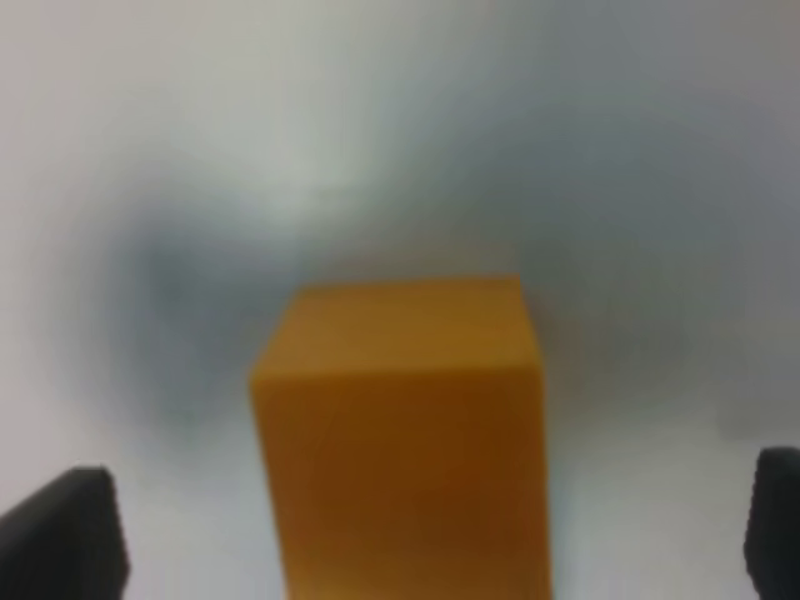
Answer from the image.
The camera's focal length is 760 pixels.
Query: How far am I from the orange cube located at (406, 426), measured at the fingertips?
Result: Approximately 1.0 cm
